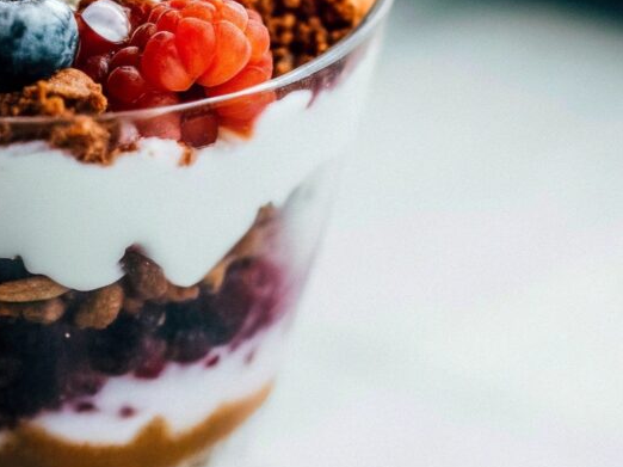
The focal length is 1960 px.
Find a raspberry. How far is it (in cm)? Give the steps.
Pixel: (178, 61)
Endpoints: (80, 37), (272, 96)
Size in pixels = sqrt((272 - 80)^2 + (96 - 37)^2) = 201 px
Physical size ≈ 2.0 cm
Distance = focal length * physical size / size in pixels = 1960 * 2.0 / 201 = 19.5 cm
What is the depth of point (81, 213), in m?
0.192
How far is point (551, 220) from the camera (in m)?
0.311
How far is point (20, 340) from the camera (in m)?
0.197
